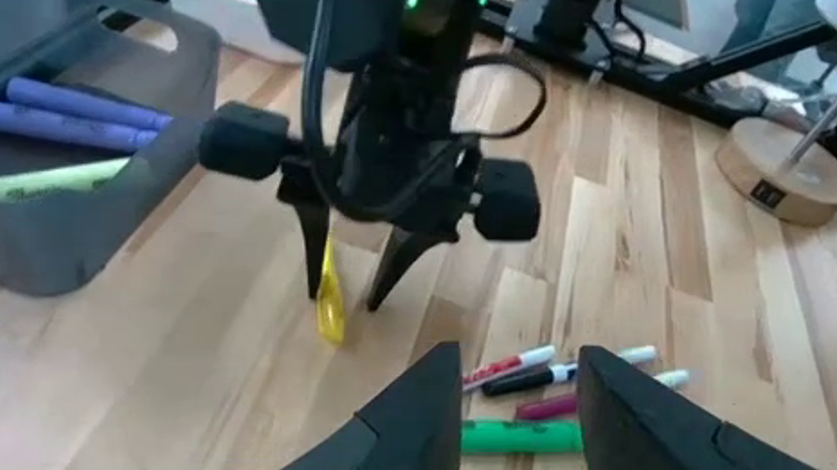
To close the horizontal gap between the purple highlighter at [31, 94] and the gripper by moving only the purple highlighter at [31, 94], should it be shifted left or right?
Right
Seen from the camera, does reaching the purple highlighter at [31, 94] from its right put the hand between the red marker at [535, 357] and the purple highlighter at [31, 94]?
Yes
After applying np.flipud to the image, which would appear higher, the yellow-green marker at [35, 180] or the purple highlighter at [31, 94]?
The yellow-green marker
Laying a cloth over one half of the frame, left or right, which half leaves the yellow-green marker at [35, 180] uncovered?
Right
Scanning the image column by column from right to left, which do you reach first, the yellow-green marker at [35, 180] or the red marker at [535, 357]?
The red marker
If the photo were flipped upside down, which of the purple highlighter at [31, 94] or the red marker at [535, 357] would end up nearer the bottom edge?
The purple highlighter
